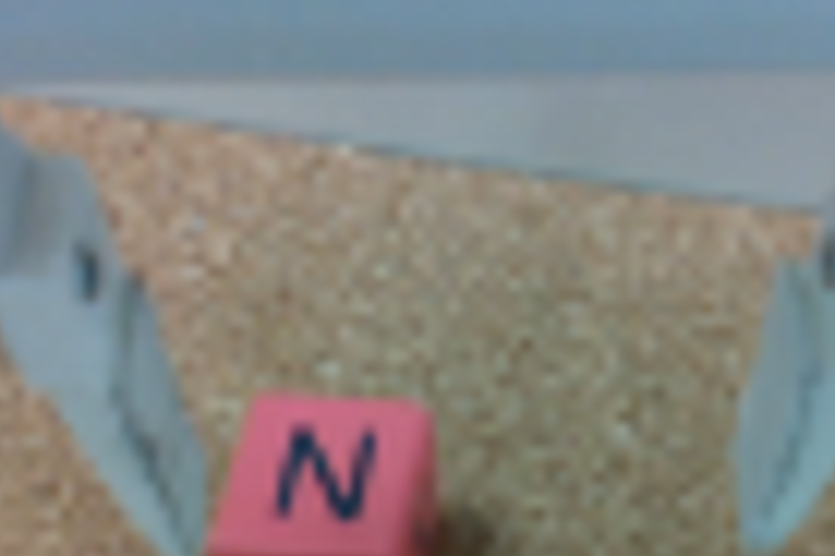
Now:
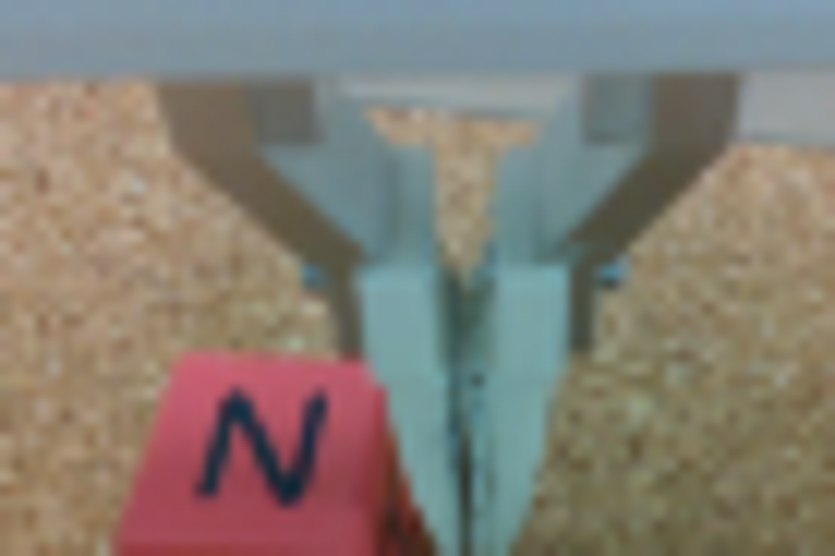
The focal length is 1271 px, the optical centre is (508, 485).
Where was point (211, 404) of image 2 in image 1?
[283, 438]
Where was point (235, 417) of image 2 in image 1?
[305, 450]
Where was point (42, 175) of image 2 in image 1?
[115, 214]
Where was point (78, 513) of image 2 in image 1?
[158, 513]
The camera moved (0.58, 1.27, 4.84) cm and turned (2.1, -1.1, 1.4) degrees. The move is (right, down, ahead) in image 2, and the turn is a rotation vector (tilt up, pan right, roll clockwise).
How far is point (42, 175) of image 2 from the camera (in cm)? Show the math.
In image 1: (115, 214)
Lens distortion: small
With the camera's turn undone = (115, 214) rotated by (-2.1, 1.1, -1.4) degrees = (138, 273)
Shift in y = 273 - 175 = 98 px
Pixels from centre = 273 - 485 = -212 px
Depth = (focal length × move down - pixels from centre × move ahead) / shift = (1271 × 1.27 - (-212) × 4.84) / 98 = (1614.17 - (-1026.08)) / 98 = 2640.25 / 98 = 26.9 cm
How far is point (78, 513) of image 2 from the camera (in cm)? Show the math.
In image 1: (158, 513)
Lens distortion: small
With the camera's turn undone = (158, 513) rotated by (-2.1, 1.1, -1.4) degrees = (185, 568)
Shift in x = 185 - 78 = 107 px
Pixels from centre = 185 - 508 = -323 px
Depth = (focal length × move right - pixels from centre × move ahead) / shift = (1271 × 0.58 - (-323) × 4.84) / 107 = (737.18 - (-1563.32)) / 107 = 2300.5 / 107 = 21.5 cm
